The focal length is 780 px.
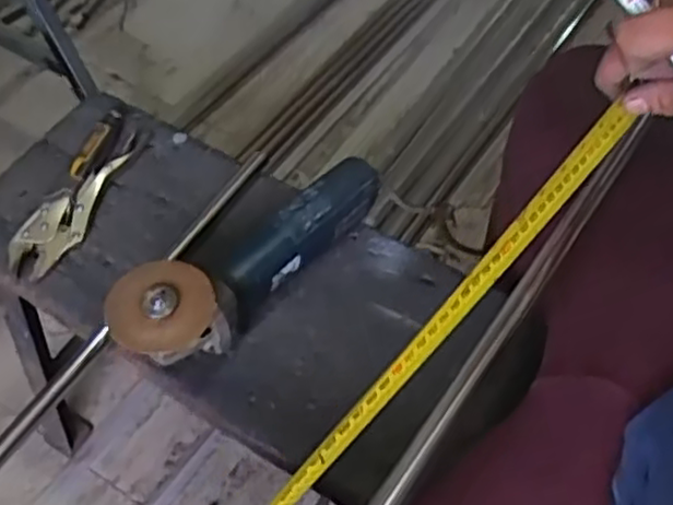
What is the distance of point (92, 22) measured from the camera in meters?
1.491

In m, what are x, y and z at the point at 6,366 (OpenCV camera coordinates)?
(-0.497, 0.172, 1.140)

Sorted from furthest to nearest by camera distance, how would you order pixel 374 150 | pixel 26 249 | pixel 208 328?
pixel 374 150 > pixel 26 249 > pixel 208 328

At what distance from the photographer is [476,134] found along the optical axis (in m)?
1.257

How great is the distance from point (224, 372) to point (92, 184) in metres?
0.248

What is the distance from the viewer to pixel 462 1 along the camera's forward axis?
1.445 m

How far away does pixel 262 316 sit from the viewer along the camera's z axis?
0.719 m

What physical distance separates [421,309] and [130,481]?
54.3 centimetres

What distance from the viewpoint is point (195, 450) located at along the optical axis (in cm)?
104.9

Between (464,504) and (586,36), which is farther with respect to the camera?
(586,36)

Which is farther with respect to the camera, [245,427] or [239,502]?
[239,502]

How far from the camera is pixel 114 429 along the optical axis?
3.548 feet

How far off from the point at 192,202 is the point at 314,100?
23.24 inches

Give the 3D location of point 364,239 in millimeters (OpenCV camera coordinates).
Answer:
(27, -12, 764)

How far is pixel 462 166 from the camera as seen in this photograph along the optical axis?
125.4cm

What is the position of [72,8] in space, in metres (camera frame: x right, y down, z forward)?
(-0.532, -0.493, 1.536)

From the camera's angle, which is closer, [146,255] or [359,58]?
[146,255]

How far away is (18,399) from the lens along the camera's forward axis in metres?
1.150

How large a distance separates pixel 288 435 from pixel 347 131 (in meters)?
0.780

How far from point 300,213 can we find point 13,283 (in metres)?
0.296

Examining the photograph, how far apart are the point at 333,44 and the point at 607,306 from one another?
0.980 metres

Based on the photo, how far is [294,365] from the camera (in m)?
0.678

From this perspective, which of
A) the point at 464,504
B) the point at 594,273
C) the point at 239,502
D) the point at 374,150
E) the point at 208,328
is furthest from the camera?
the point at 374,150
